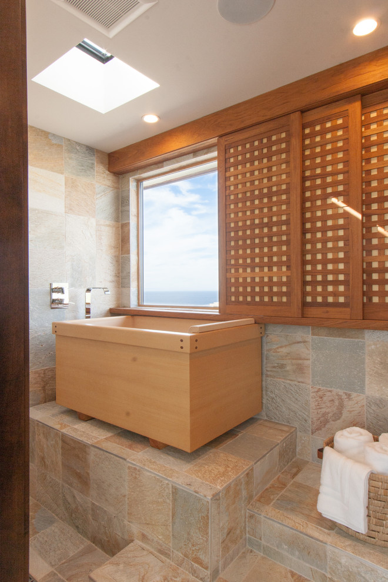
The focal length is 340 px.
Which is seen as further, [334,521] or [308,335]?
[308,335]

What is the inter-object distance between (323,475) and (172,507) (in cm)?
62

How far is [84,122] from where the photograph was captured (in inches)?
93.3

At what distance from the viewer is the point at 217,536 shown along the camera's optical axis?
4.27ft

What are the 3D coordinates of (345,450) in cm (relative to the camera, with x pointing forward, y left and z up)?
(142, -64, -67)

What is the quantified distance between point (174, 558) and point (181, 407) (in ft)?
1.88

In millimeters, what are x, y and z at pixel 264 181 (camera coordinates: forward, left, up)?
(2051, -430, 662)

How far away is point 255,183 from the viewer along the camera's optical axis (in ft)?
6.86

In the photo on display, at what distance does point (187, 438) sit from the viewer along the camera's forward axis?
4.90 ft

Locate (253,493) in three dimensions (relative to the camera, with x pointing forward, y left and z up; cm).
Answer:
(151, -26, -91)

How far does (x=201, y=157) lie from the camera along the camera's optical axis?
253cm

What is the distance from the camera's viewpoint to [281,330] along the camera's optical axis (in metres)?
2.05

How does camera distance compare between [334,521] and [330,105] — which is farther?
[330,105]

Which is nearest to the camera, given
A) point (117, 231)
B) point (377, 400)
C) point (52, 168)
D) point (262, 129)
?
point (377, 400)

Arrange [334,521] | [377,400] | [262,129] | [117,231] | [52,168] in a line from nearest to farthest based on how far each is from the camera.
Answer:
[334,521]
[377,400]
[262,129]
[52,168]
[117,231]

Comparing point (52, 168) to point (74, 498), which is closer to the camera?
point (74, 498)

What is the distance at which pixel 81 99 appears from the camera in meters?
2.12

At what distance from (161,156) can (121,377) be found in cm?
169

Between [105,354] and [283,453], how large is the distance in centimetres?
110

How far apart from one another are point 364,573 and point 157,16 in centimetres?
229

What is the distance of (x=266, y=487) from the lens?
1.62 metres

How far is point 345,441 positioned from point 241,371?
0.62m

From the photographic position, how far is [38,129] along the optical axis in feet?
8.10
